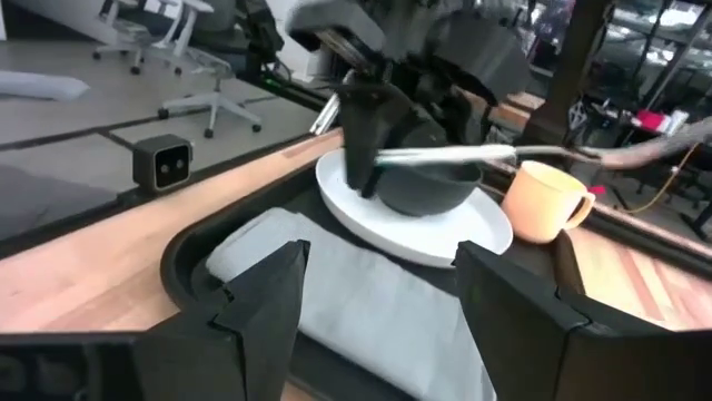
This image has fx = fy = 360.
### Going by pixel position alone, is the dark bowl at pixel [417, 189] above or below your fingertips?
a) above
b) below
a) above

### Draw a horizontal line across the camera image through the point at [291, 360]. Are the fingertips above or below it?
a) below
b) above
b) above

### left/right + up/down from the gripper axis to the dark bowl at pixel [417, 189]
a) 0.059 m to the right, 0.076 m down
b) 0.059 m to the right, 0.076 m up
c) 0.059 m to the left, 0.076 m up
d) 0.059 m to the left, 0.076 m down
a) 0.059 m to the right, 0.076 m down

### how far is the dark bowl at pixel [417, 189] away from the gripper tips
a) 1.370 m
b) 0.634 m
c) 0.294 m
c) 0.294 m

